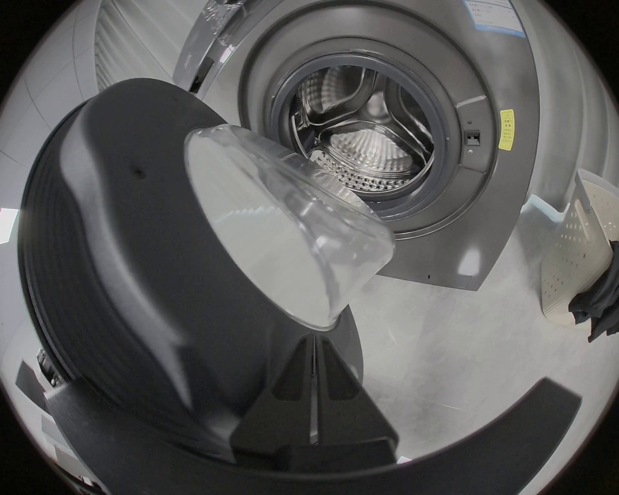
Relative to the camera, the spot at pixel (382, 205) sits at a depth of 0.353 metres.
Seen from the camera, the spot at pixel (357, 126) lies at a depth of 0.452 metres.
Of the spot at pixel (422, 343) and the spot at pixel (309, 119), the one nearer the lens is the spot at pixel (422, 343).
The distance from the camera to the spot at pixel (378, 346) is 0.458 metres.
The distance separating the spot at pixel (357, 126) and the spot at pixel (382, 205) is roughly 0.308 metres.
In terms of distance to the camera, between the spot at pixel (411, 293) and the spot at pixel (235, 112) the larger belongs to the spot at pixel (411, 293).
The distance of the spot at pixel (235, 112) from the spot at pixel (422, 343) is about 0.754 metres.
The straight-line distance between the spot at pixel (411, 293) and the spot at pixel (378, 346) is 0.204 metres.
